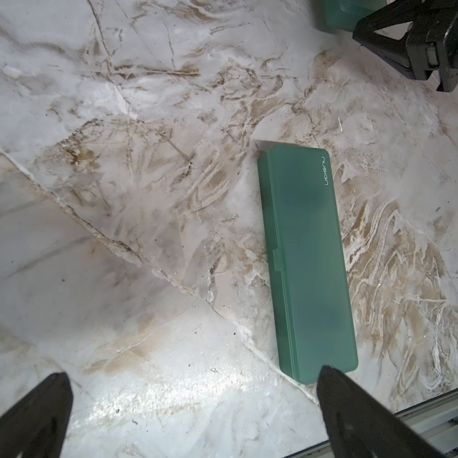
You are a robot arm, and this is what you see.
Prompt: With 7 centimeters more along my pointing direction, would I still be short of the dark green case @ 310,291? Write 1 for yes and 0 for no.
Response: 1

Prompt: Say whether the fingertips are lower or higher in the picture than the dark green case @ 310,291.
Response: In the picture, the fingertips appear lower than the dark green case @ 310,291.

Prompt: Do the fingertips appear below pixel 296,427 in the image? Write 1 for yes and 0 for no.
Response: 0.

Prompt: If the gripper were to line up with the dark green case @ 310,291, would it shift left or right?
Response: To line up with the dark green case @ 310,291, the gripper must shift right.

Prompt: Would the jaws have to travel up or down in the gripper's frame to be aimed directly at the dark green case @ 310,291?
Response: To aim directly at the dark green case @ 310,291, the end effector must shift, in its own frame, down.

